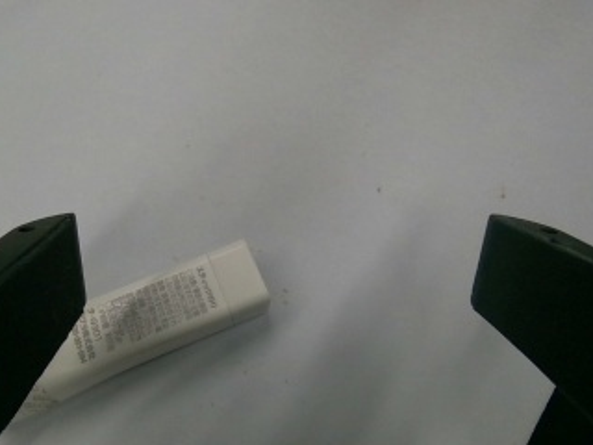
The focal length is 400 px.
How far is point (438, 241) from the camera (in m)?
0.135
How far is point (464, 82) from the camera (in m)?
0.156
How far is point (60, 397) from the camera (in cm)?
10.8
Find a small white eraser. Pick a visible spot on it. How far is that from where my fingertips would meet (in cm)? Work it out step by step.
Where the fingertips would meet: at (284, 229), depth ≈ 11.2 cm
Small white eraser: at (162, 321), depth ≈ 10.8 cm
Forward = object depth - fingertip depth = 10.8 - 11.2 = -0.4 cm
Right of the fingertips ≈ -3.3 cm
Down from the fingertips ≈ 2.5 cm
Total distance = sqrt(forward^2 + right^2 + down^2) = sqrt((-0.4)^2 + (-3.3)^2 + 2.5^2) = 4.2 cm
